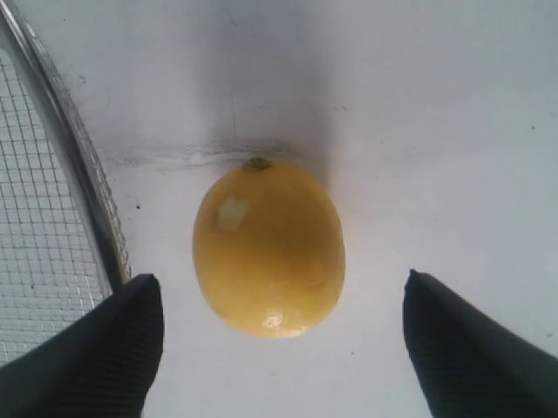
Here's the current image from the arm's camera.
sideways and up-down end effector shift to the yellow lemon ... 0.2 in to the left; 0.4 in up.
TCP approach offset of the yellow lemon ... 0.6 in.
